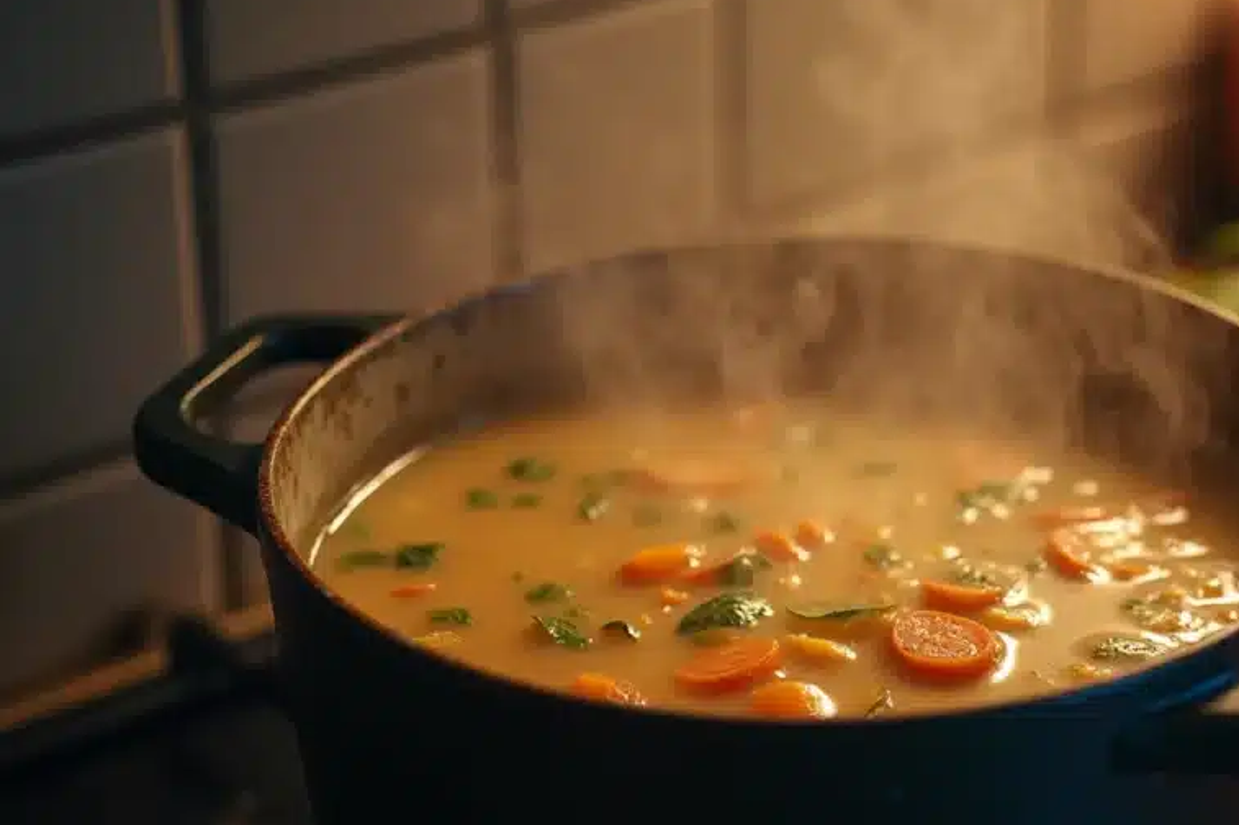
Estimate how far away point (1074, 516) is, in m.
1.200
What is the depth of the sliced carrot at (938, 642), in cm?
110.4
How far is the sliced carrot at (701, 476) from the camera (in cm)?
122.3
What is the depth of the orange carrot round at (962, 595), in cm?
113.7
